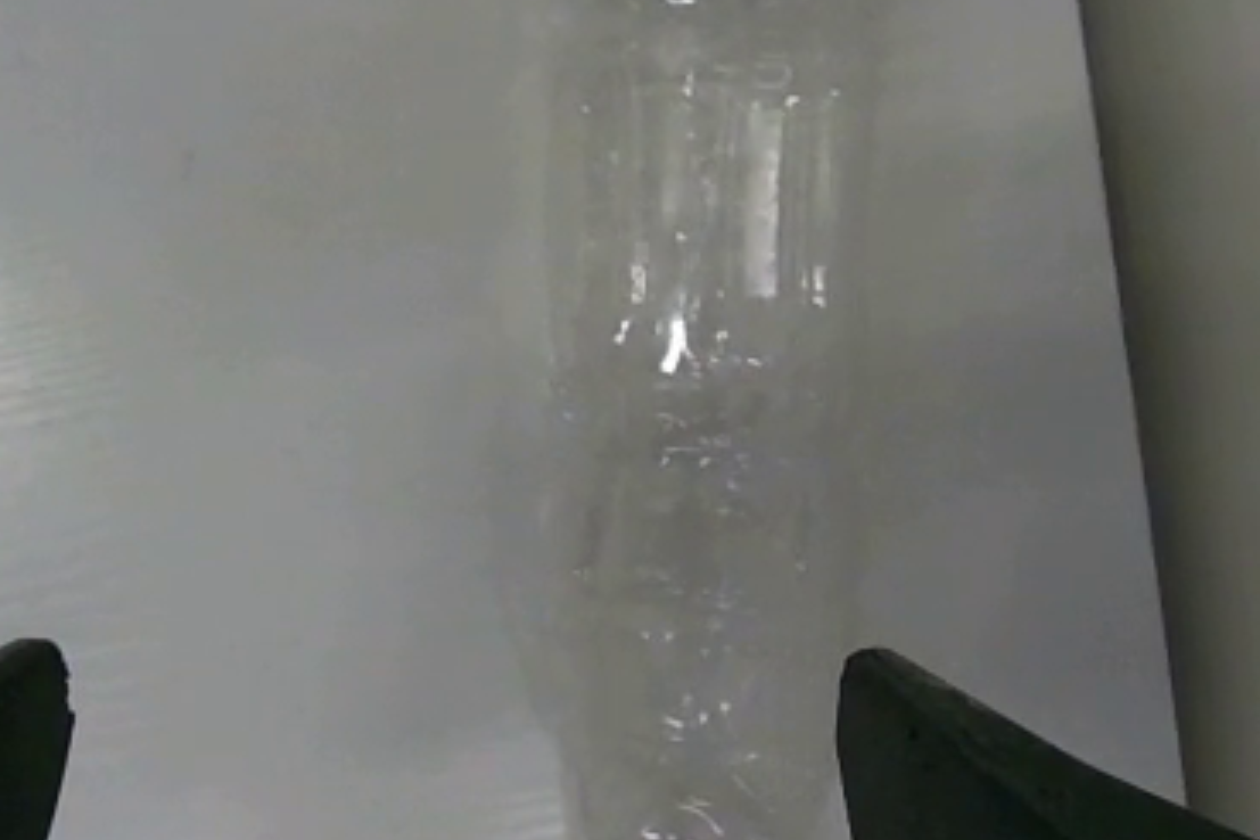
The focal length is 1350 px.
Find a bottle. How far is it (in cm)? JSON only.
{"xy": [708, 35], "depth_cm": 28.1}
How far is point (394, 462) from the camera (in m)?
0.29
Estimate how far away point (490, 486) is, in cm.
29.1
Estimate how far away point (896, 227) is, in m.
0.29
